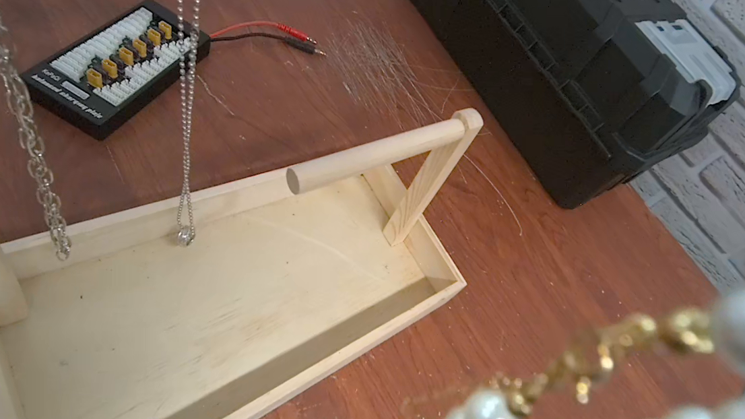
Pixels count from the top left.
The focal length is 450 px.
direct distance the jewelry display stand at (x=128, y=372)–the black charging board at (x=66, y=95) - 20.6 cm.
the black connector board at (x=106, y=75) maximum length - 13.6 cm.
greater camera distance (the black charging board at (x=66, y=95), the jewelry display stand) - The black charging board.
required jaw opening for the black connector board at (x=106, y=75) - 7.9 cm.
